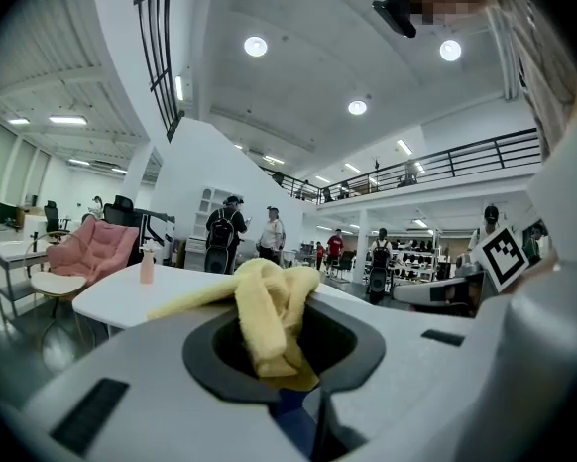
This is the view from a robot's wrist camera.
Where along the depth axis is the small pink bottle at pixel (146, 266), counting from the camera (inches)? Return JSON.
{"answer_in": 17.6}
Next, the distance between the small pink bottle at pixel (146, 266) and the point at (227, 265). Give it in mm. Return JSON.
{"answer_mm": 1639}
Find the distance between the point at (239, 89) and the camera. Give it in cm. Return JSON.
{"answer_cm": 407.0}
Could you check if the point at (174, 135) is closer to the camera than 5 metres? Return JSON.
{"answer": true}
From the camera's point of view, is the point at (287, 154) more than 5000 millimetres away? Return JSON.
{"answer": true}
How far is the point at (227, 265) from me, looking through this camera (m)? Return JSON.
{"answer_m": 2.019}
